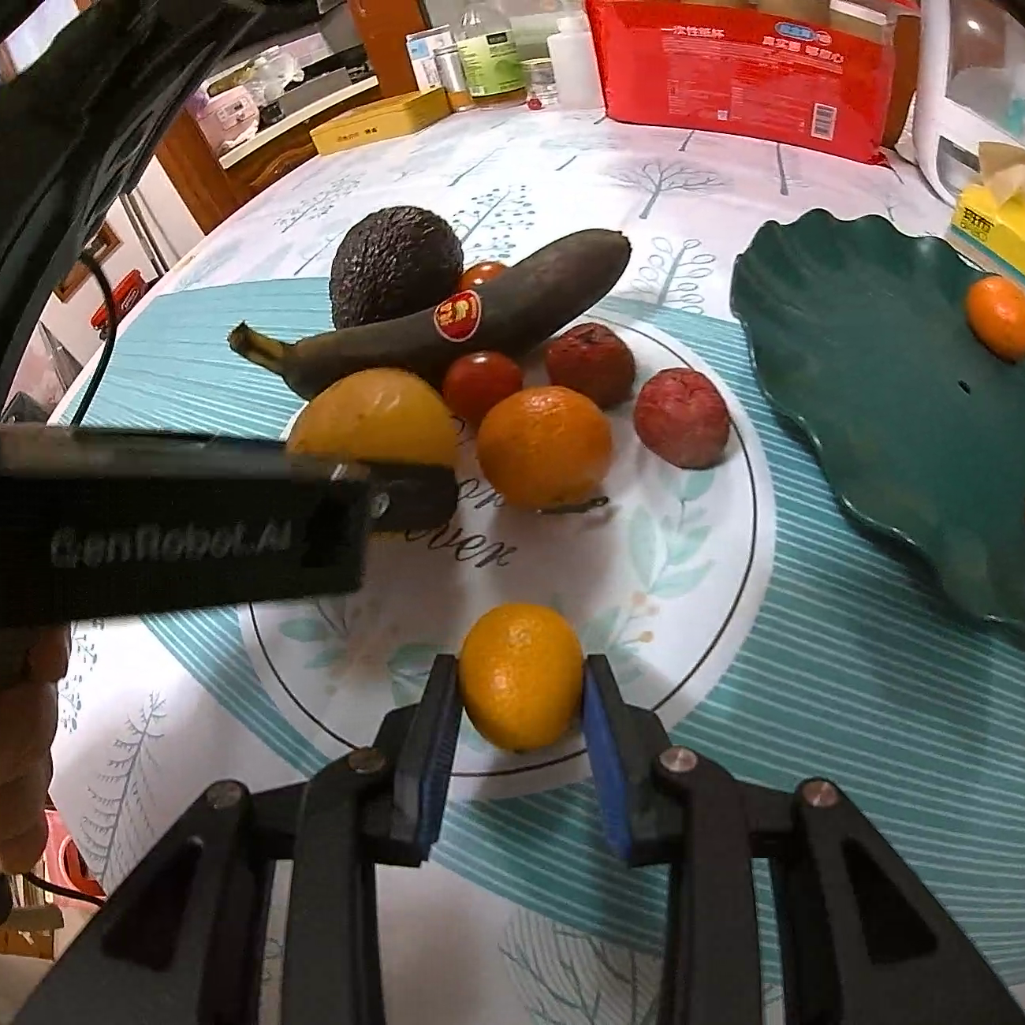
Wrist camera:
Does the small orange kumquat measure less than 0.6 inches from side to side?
no
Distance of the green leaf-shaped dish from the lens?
approximately 5.5 inches
